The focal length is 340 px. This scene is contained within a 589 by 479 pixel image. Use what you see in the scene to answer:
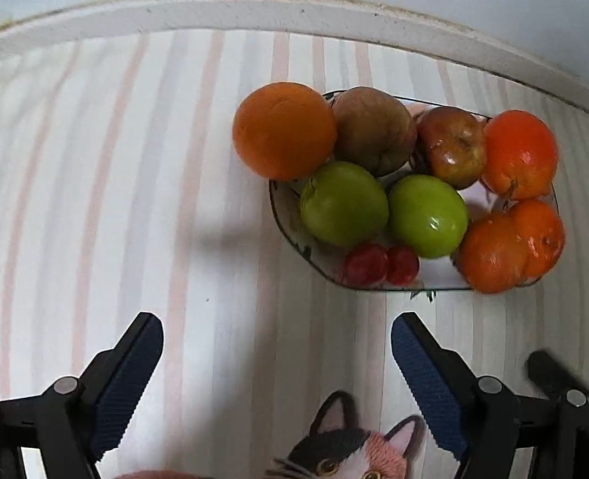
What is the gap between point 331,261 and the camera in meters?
0.213

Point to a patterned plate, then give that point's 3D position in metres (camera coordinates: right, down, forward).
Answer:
(285, 229), at (-0.005, -0.006, 0.212)

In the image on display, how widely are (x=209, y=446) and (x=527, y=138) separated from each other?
32.1 cm

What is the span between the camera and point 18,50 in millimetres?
240

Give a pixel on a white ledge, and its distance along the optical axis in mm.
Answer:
(219, 12), 256 mm

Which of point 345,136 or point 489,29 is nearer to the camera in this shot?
point 345,136

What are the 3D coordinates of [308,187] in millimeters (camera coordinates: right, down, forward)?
(8, -30, 198)

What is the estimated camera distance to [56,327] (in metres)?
0.202

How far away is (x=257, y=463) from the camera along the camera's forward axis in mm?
200

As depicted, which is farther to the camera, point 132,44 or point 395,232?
point 132,44

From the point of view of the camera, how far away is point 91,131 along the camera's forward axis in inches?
9.41

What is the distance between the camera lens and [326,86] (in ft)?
0.897

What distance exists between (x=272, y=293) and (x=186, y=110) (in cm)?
16.3

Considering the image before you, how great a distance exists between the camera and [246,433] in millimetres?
205

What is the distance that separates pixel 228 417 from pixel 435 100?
323 mm

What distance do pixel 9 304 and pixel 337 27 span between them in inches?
15.22

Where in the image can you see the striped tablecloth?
(81, 207)

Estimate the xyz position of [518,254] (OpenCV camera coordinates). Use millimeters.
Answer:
(144, 11, 182)

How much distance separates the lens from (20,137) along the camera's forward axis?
229 mm

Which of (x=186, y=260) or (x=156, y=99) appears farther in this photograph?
(x=156, y=99)
